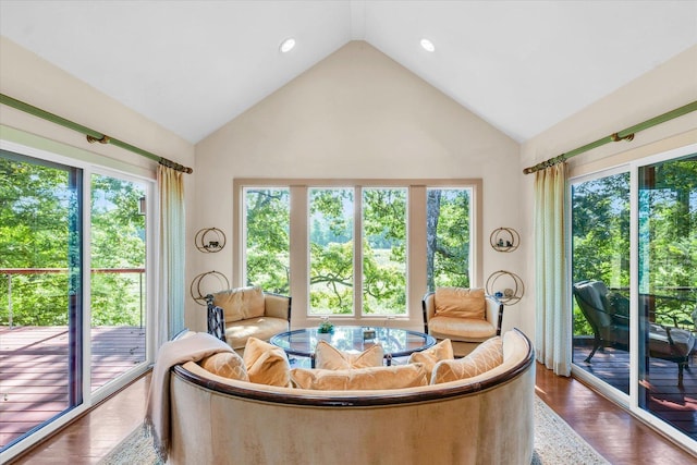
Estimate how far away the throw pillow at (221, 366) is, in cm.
170.3
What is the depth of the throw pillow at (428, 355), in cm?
199.5
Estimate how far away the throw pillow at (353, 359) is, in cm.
194.6
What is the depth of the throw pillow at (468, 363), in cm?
174.7
